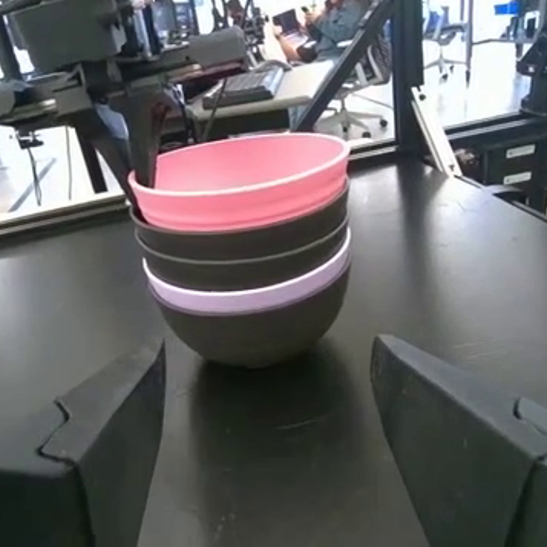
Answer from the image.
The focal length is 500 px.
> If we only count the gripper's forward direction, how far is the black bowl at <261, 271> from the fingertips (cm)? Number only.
18.4
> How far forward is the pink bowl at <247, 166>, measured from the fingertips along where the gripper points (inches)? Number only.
12.1
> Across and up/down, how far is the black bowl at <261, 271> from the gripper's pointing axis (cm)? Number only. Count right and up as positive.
1.0, -4.4
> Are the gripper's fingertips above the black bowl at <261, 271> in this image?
no
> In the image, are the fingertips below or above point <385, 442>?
above
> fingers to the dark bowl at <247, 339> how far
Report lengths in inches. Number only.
8.5
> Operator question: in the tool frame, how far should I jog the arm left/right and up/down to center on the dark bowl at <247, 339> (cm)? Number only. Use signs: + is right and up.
0.3, -9.4
